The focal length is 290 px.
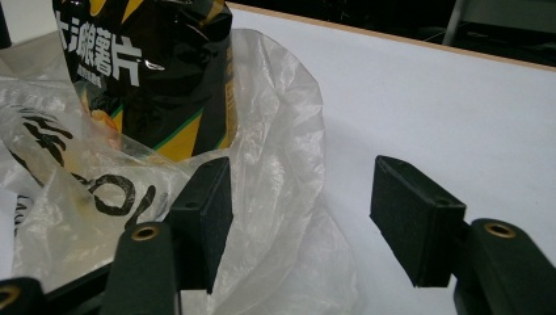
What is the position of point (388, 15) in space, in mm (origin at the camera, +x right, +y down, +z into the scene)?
(689, -880, 1753)

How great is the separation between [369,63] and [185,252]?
346mm

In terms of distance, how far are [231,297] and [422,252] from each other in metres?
0.13

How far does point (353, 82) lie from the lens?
1.077ft

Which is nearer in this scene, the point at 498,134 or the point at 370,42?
the point at 498,134

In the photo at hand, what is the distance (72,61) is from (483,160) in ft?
1.01

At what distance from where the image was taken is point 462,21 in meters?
1.42

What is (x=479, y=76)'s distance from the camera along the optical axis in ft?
1.04

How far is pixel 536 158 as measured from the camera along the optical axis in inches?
9.07

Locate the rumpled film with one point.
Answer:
(276, 163)

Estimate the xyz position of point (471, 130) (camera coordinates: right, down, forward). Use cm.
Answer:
(17.7, -2.4, 25.8)

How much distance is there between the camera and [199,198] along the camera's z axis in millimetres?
75

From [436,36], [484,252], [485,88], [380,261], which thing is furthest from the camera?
[436,36]

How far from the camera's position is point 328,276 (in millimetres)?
175

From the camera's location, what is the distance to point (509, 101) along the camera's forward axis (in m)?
0.28

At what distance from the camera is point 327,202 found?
0.21 metres

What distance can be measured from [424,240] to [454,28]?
174.3 centimetres

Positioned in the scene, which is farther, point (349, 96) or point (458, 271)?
point (349, 96)
